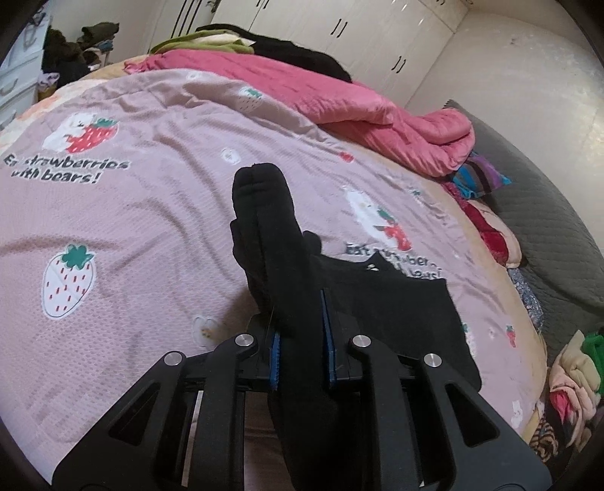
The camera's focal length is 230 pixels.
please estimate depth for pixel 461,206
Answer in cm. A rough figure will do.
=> Approx. 105 centimeters.
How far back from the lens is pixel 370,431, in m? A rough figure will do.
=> Approx. 0.04 meters.
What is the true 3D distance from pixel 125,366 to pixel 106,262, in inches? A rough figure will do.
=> Approx. 4 inches.
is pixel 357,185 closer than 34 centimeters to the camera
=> No.
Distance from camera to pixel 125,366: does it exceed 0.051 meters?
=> Yes.
